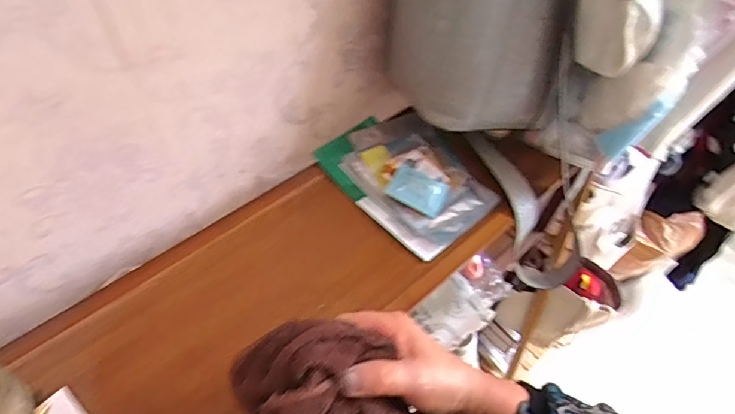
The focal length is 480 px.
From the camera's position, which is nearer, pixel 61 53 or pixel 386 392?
pixel 386 392

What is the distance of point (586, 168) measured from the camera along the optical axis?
0.603 meters

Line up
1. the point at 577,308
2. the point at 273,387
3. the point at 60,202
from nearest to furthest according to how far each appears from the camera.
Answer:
the point at 273,387 → the point at 60,202 → the point at 577,308

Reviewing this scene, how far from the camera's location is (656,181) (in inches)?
39.59

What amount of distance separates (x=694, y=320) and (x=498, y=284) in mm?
1206

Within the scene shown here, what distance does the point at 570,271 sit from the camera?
634 mm

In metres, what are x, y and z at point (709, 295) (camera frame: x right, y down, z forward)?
(1.145, 0.297, 1.535)

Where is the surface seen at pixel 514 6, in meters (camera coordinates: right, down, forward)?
(0.151, -0.204, 0.484)

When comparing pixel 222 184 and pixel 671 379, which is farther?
pixel 671 379

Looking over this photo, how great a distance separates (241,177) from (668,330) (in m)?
1.504

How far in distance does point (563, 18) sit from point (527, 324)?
0.751 metres

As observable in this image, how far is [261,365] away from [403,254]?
25.1 centimetres

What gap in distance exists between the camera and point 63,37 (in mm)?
365

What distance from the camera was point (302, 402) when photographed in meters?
0.301

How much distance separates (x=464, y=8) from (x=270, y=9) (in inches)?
7.62

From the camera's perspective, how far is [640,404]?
5.095 feet

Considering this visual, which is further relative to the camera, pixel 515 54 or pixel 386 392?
pixel 515 54

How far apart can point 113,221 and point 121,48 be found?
0.189 meters

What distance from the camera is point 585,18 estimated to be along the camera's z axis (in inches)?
19.01

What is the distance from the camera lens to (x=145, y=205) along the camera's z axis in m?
0.520

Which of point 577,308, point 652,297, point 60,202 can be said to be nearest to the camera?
point 60,202

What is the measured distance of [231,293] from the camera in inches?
19.88

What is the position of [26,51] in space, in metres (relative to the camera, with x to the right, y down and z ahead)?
(-0.245, -0.111, 0.356)
